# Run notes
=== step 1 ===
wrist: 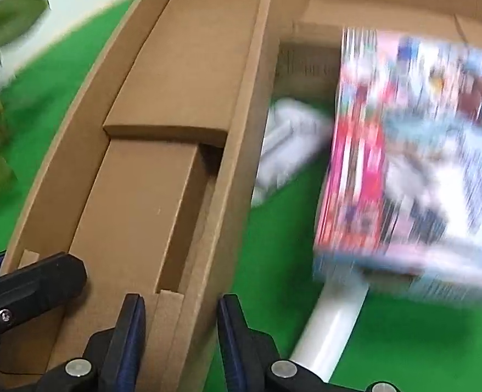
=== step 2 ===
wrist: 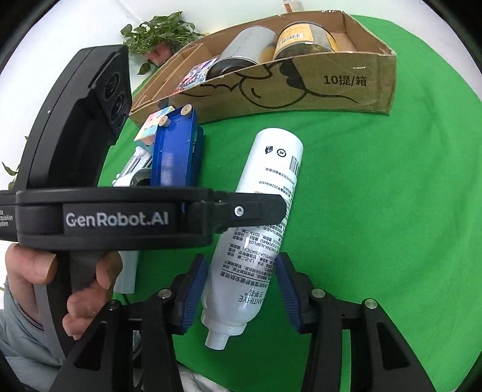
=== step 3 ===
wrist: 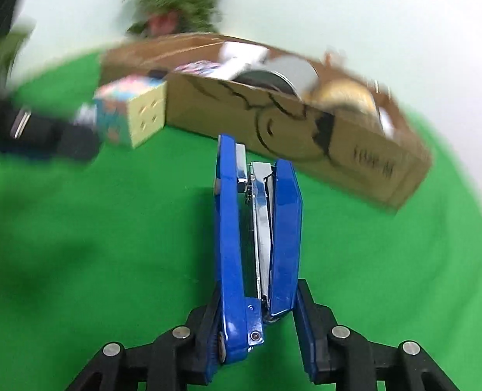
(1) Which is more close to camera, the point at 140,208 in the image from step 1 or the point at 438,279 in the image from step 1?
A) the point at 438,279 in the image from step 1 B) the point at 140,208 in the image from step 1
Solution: A
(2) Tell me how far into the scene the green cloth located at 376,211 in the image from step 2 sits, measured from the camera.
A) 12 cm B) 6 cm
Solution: A
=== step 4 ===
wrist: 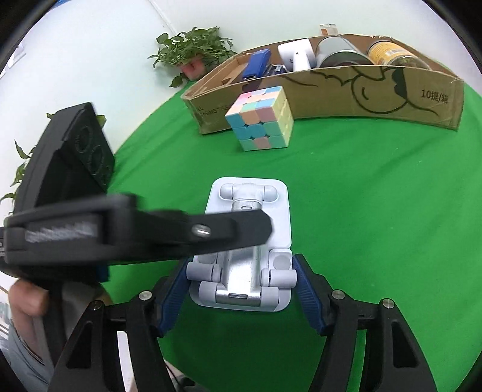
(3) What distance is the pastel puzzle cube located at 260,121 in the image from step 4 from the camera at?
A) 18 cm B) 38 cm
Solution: A
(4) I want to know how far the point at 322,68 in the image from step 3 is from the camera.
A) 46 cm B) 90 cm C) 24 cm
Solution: A
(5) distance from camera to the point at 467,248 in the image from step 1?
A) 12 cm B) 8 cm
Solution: A
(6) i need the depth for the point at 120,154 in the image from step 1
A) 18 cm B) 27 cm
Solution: A
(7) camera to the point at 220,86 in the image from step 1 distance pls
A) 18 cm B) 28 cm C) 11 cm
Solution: A
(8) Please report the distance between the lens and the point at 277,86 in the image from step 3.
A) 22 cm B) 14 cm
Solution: A
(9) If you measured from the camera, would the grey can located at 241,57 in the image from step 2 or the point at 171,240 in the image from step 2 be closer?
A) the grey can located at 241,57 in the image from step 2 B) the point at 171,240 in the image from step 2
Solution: B
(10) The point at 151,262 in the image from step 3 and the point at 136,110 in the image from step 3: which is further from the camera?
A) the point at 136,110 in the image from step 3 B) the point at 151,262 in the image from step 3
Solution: A
